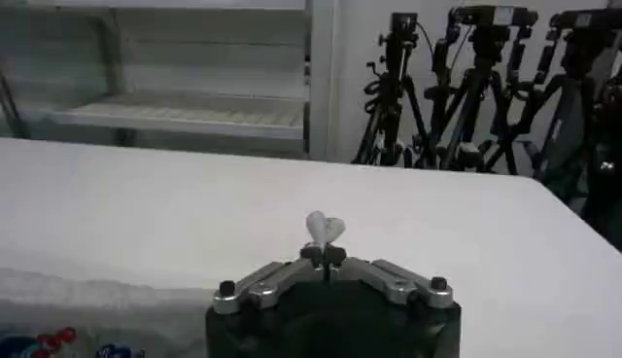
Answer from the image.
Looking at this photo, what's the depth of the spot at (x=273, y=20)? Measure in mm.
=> 1227 mm
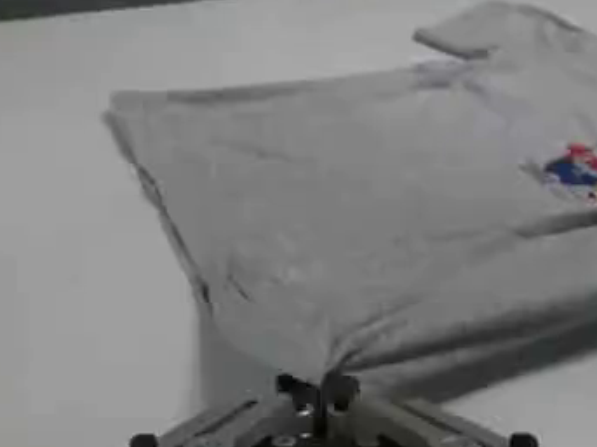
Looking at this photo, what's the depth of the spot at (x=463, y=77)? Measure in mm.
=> 544 mm
